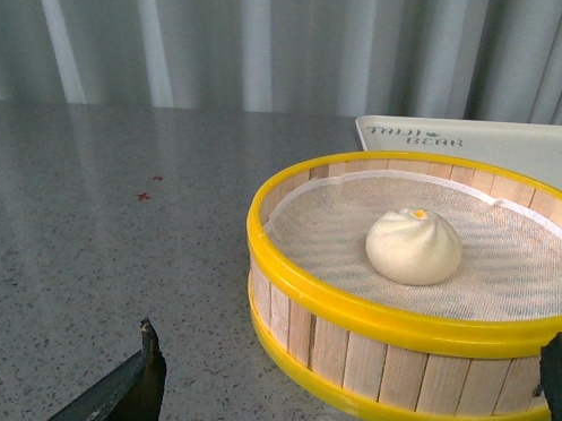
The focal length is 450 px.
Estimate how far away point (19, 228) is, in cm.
36.4
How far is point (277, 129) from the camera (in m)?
0.65
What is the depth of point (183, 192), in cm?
43.6
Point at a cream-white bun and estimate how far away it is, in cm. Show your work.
Position in the image: (413, 246)
Opposite edges: (365, 246), (461, 246)
Size in the image = 461 - 365 = 96 px
True size ≈ 5.7 cm
Distance = focal length · true size / size in the image = 450 · 5.7 / 96 = 26.7 cm
